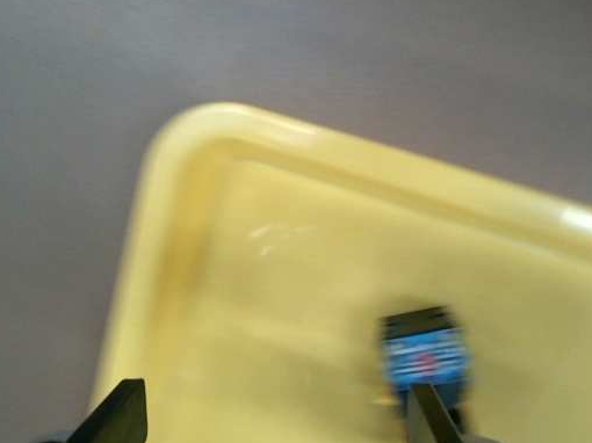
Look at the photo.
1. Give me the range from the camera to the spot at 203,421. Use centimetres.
around 23.9 cm
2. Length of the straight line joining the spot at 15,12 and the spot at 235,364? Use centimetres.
around 20.2 cm
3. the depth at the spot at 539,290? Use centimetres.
around 20.3 cm
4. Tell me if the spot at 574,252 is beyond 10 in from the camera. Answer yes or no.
no
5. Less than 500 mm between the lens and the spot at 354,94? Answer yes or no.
yes
